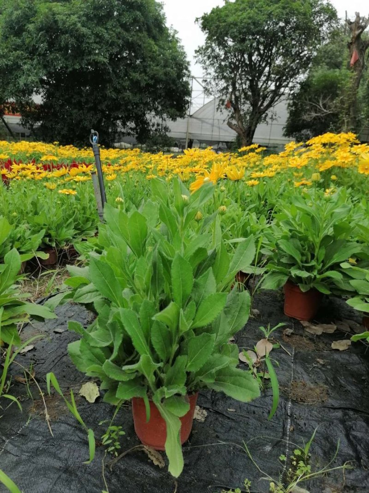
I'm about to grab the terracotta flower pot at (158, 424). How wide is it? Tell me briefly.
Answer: 12.9 cm wide.
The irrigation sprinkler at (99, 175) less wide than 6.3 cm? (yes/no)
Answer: yes
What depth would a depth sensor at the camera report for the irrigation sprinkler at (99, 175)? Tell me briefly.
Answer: About 170.1 cm from the camera.
